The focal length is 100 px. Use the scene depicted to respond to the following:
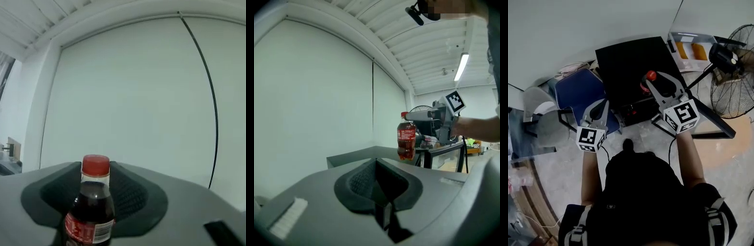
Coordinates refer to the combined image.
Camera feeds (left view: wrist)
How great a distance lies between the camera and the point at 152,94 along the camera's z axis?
76.9cm

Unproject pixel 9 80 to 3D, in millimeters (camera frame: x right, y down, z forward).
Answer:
(-2852, -1074, 1367)

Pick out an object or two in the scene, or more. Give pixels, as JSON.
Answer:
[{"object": "bottle", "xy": [90, 220]}]

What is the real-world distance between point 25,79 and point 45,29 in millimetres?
962

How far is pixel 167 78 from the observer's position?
0.76 meters

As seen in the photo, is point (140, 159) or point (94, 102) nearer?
point (140, 159)

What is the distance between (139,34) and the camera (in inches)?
33.72

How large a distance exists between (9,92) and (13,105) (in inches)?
30.84

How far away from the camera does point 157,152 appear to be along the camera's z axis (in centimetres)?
71.6

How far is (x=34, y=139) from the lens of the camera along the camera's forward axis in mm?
885

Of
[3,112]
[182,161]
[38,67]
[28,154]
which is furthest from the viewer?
[3,112]

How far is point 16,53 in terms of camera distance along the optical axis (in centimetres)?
99.6

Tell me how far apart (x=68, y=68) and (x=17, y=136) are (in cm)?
114.6

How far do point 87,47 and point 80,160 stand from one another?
1.33 m

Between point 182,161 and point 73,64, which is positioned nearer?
point 182,161

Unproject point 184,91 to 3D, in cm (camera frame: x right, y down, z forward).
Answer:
(47.1, -22.2, 71.7)

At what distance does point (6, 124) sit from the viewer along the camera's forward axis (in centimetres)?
101.7

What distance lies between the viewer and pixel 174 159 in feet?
2.25
